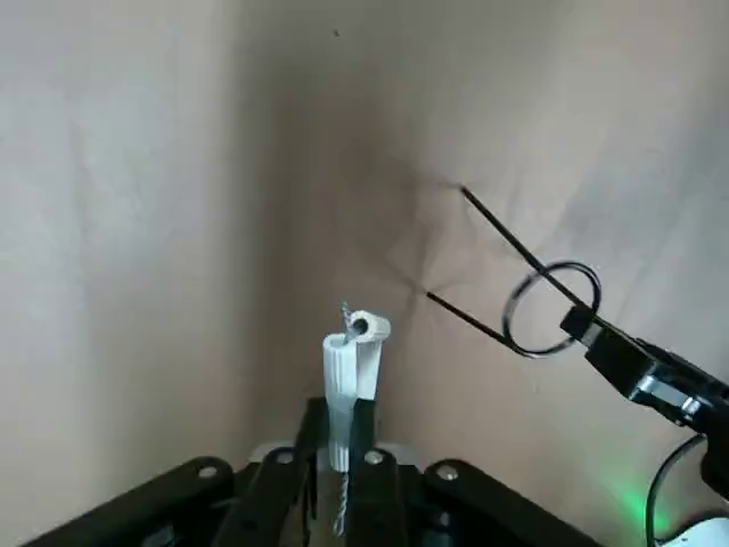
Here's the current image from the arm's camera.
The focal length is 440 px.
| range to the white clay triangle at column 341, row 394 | 6 in |
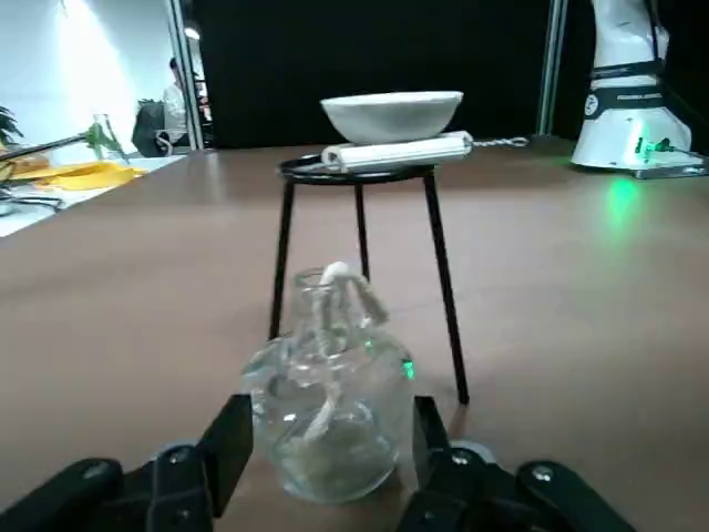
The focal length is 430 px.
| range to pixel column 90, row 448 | 8 in |
